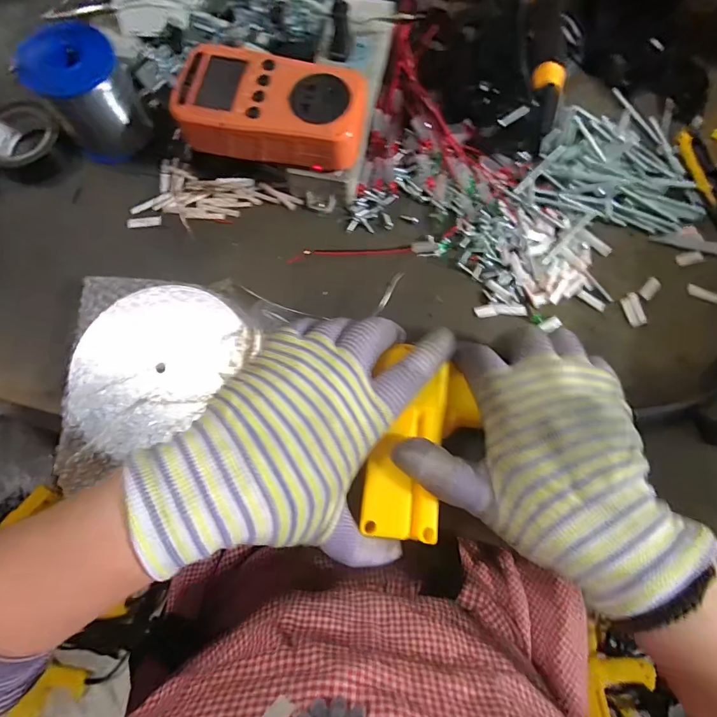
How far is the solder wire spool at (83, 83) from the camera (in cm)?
29.2
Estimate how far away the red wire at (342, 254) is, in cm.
30.5
